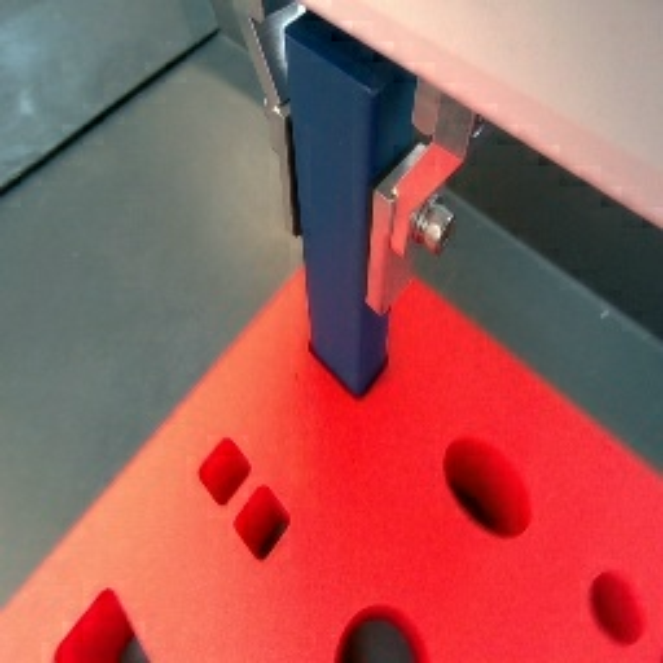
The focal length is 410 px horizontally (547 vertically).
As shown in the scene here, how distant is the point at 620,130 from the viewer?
0.062m

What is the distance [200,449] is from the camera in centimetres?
18.4

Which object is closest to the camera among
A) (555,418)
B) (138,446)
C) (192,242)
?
(555,418)

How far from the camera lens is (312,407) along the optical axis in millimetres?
188

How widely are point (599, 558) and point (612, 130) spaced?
14.1cm

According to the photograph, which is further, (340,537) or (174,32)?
(174,32)

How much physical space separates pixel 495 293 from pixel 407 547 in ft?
0.513

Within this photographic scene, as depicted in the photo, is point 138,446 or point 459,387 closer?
point 459,387

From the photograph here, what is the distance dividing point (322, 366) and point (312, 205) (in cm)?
7.5

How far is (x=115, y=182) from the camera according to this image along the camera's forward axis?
336 mm

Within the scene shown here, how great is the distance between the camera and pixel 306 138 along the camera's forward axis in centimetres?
12.1

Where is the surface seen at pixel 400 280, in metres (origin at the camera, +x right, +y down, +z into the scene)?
(0.026, -0.013, 0.138)

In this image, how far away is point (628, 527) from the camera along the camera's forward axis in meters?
0.157

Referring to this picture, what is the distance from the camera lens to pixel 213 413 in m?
0.191

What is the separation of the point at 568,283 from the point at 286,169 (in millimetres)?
217

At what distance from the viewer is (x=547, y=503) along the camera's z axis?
0.163 m

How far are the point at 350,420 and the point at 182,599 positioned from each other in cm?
8.8

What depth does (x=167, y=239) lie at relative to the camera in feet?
1.000

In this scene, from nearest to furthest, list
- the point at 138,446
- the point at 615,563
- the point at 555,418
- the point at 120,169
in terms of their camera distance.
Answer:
the point at 615,563, the point at 555,418, the point at 138,446, the point at 120,169

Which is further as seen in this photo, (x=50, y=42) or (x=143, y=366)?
(x=50, y=42)

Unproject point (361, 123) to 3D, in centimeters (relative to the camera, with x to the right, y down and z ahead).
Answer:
(1.0, -4.0, 10.3)

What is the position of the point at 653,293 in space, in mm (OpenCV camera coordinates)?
(191, -16, 232)

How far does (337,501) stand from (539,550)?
0.080m
